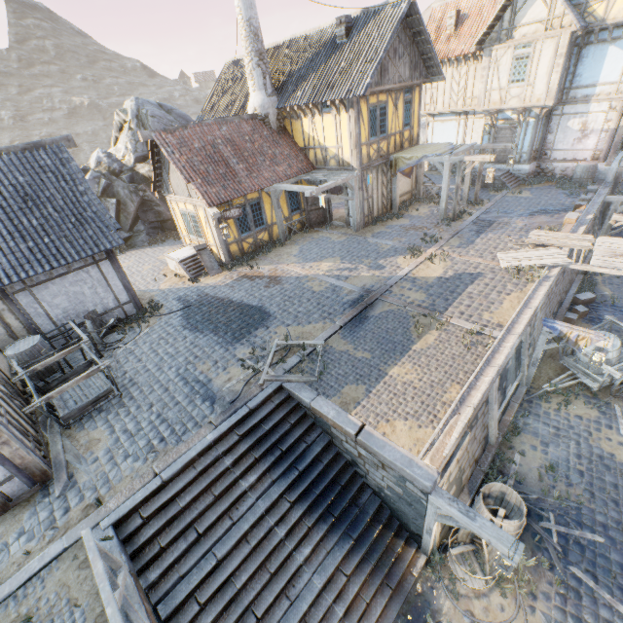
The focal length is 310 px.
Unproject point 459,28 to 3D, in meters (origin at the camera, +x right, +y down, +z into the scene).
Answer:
(9.31, -17.73, 19.53)

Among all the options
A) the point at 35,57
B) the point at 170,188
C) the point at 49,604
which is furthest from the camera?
the point at 35,57

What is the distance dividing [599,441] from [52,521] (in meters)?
13.8

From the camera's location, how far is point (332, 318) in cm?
1027

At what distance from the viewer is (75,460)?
706cm

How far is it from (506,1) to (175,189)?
1913 centimetres

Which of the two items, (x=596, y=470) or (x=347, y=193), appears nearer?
(x=596, y=470)

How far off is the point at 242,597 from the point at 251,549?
746mm

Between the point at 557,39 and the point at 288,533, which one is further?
the point at 557,39

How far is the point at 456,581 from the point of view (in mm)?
7004

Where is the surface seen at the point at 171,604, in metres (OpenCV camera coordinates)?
(-2.52, 5.28, 5.62)

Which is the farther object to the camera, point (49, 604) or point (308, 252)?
point (308, 252)

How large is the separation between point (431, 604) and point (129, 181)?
2328 centimetres

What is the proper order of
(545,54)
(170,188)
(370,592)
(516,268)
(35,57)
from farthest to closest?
1. (35,57)
2. (545,54)
3. (170,188)
4. (516,268)
5. (370,592)

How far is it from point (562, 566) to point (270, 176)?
53.5 feet

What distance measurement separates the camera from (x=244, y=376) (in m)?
8.59

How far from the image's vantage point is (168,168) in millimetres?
14008

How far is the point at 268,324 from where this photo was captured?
10500mm

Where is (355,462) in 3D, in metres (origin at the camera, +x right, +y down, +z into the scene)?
(1.07, 3.67, 7.54)

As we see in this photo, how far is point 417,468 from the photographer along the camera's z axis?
594 cm

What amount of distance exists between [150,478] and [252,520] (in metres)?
2.30

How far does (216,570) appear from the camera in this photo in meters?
6.09

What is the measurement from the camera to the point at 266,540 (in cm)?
656
